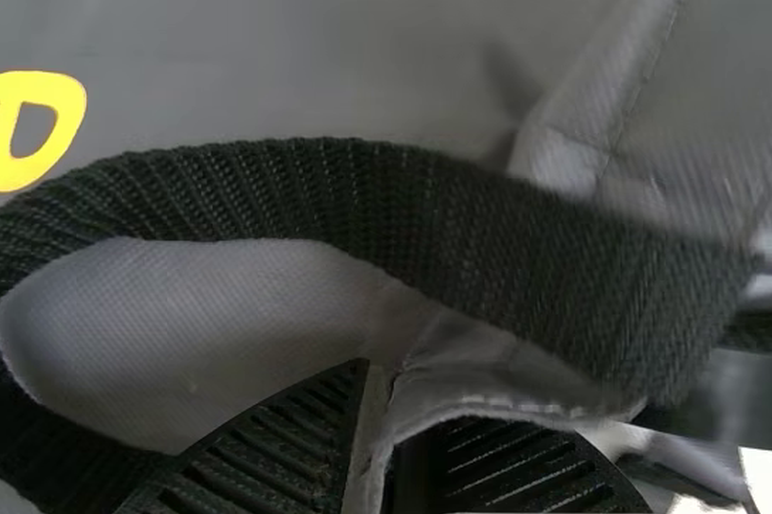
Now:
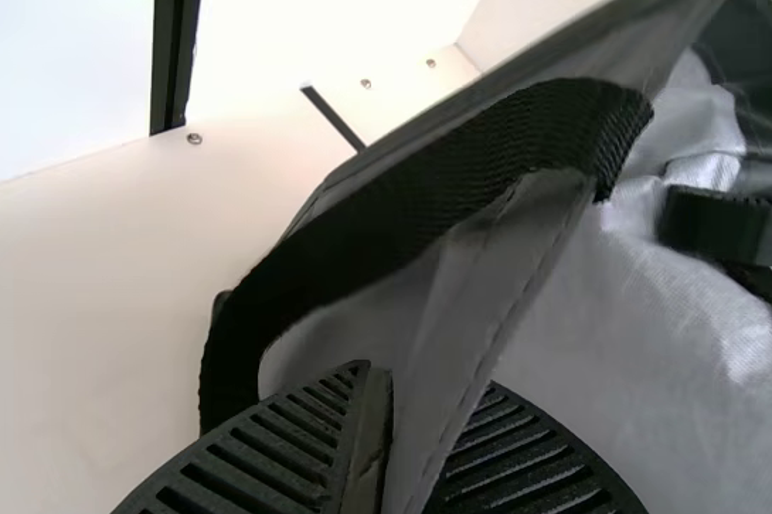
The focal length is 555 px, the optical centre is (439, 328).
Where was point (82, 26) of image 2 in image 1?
out of view
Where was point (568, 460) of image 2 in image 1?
on the gripper
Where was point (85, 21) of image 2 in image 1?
out of view
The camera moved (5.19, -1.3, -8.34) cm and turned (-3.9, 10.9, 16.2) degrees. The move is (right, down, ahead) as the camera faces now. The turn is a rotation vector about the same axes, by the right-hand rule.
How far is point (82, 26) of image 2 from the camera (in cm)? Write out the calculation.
In image 1: out of view, so can't triangulate
Estimated depth ≈ 39.1 cm
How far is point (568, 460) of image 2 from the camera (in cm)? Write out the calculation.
In image 1: it moves with the camera, so can't triangulate
Estimated depth ≈ 9.2 cm
